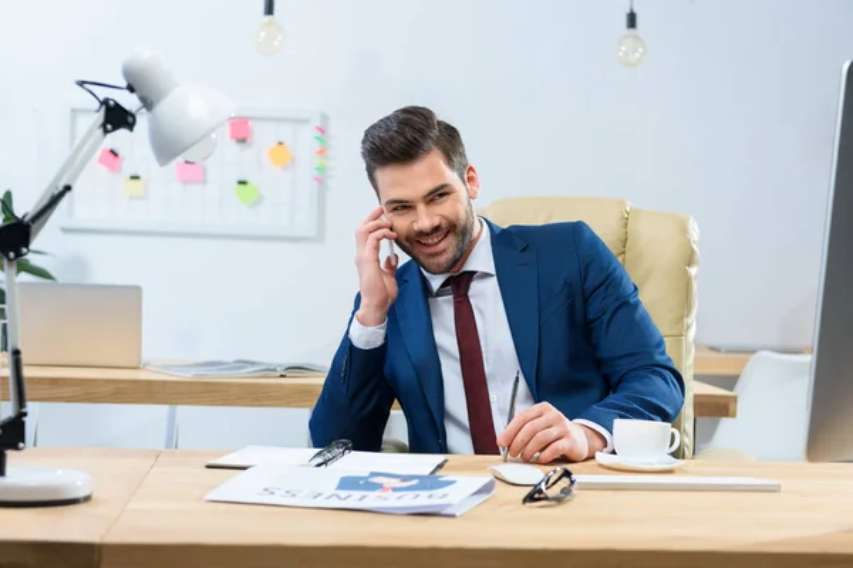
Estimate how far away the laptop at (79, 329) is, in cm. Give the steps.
Opposite edges: (17, 322), (142, 325)
Physical span: about 28.2 cm
Apparent span = sqrt((142 - 17)^2 + (325 - 322)^2) = 125 px
Focal length: about 2010 px
Depth = focal length * physical span / apparent span = 2010 * 28.2 / 125 = 453.5 cm
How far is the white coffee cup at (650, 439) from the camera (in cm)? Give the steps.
Opposite edges: (612, 437), (679, 442)
Physical span: about 11.8 cm
Apparent span = sqrt((679 - 612)^2 + (442 - 437)^2) = 67 px
Depth = focal length * physical span / apparent span = 2010 * 11.8 / 67 = 354.0 cm
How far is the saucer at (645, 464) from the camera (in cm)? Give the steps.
Opposite edges: (595, 460), (683, 464)
Physical span: about 15.2 cm
Apparent span = sqrt((683 - 595)^2 + (464 - 460)^2) = 88 px
Depth = focal length * physical span / apparent span = 2010 * 15.2 / 88 = 347.2 cm
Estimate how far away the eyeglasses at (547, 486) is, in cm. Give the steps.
Opposite edges: (524, 504), (562, 466)
Physical span: about 7.7 cm
Apparent span = sqrt((562 - 524)^2 + (504 - 466)^2) = 54 px
Depth = focal length * physical span / apparent span = 2010 * 7.7 / 54 = 286.6 cm
